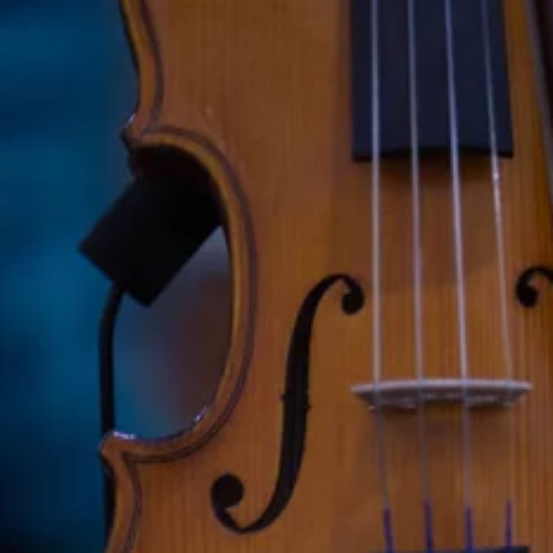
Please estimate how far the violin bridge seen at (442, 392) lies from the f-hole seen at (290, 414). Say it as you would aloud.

four centimetres

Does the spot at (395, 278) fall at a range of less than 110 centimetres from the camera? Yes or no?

yes

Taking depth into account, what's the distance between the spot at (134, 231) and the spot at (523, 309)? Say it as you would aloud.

thirteen centimetres

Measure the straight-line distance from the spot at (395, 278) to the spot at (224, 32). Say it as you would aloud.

eight centimetres

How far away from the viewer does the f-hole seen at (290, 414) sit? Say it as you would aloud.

sixty centimetres

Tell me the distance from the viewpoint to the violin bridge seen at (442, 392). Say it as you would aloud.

sixty centimetres

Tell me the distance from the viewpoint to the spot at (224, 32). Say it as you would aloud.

sixty-three centimetres

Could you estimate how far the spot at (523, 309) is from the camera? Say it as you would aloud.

sixty-one centimetres

